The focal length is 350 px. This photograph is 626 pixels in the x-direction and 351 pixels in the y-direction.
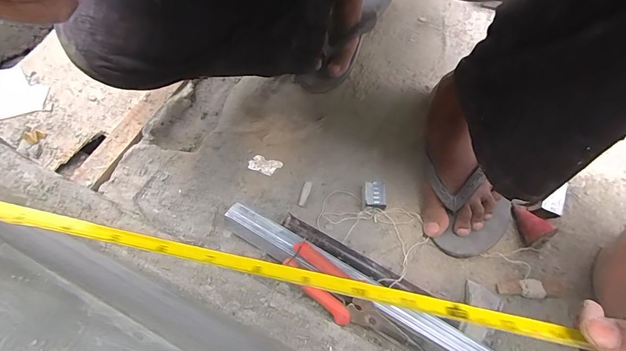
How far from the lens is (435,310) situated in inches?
6.97

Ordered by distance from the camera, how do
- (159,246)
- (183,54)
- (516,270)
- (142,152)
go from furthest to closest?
(142,152) → (516,270) → (183,54) → (159,246)

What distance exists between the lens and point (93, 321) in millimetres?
190

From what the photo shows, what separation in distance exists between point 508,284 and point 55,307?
0.46 meters

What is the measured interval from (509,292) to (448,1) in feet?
1.63

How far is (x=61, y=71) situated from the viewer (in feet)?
1.93

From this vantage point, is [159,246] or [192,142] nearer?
[159,246]

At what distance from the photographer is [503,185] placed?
13.00 inches

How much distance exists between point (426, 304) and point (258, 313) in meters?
0.24

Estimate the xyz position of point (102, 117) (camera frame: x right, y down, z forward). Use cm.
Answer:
(-33.4, -9.2, 55.9)

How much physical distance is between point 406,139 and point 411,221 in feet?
0.41

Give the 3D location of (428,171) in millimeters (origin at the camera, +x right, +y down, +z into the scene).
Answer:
(152, -6, 460)

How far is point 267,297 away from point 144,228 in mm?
168

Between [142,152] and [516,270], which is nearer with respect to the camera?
[516,270]

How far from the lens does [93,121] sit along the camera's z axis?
557mm

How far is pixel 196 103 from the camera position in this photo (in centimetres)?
54.1

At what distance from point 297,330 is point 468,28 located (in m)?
0.56

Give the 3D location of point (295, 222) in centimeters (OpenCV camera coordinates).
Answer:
(-2.1, 5.9, 43.9)

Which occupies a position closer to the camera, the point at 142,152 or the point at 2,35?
the point at 142,152

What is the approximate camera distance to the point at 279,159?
50.7 centimetres

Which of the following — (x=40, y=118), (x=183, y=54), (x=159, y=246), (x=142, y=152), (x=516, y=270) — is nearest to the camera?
(x=159, y=246)

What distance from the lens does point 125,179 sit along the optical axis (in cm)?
48.3

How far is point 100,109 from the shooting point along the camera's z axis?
0.56 meters
